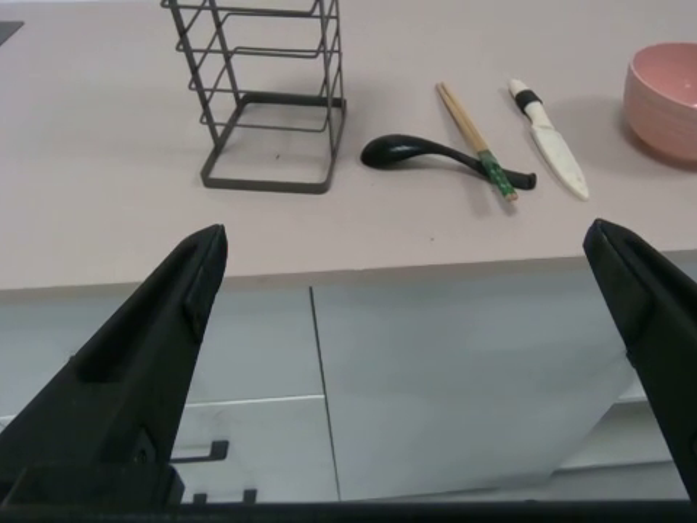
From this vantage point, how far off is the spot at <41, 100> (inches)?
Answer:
About 22.3 inches
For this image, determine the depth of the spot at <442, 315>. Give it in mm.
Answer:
About 425 millimeters
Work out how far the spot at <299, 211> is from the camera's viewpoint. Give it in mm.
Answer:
About 406 millimeters
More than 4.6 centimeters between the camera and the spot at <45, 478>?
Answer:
Yes
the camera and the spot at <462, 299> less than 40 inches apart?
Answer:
Yes
